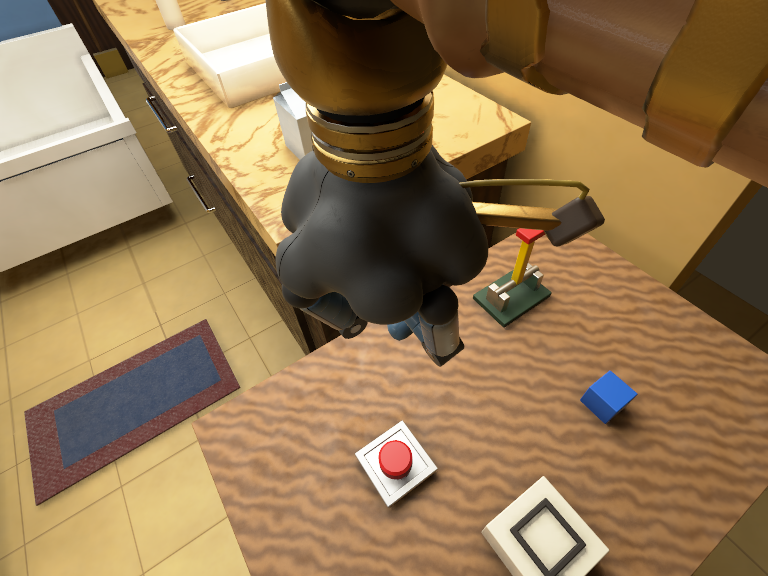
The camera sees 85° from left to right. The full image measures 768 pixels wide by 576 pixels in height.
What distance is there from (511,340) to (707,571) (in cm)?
107.1

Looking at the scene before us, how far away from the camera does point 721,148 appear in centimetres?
8.4

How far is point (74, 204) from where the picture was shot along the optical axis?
1.85 m

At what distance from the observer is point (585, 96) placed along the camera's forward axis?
10.0 centimetres

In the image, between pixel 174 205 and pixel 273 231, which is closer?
pixel 273 231

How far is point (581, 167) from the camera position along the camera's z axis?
3.322 feet

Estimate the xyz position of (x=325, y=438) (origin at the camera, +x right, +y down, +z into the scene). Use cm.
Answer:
(-9.7, 24.9, 68.9)

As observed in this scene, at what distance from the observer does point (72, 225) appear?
1.90 meters

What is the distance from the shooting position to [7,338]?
184.4 centimetres

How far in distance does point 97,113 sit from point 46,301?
4.130ft

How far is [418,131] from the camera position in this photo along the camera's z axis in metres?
0.18

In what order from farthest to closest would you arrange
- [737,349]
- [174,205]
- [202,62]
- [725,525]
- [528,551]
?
[174,205] > [202,62] > [737,349] > [725,525] > [528,551]

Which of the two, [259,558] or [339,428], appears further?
[339,428]

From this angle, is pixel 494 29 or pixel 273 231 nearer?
pixel 494 29

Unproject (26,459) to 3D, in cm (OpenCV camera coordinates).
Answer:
(-128.8, 61.8, 150.1)

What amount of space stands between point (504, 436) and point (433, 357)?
0.47 meters

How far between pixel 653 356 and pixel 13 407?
84.90 inches

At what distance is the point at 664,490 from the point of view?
61.5cm

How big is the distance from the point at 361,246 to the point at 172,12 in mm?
1795

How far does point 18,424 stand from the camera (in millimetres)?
1587

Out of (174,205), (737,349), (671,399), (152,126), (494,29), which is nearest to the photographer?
(494,29)

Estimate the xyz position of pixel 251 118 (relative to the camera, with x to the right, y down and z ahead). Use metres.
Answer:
(-0.355, -0.455, 1.117)

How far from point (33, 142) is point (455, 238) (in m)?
3.13
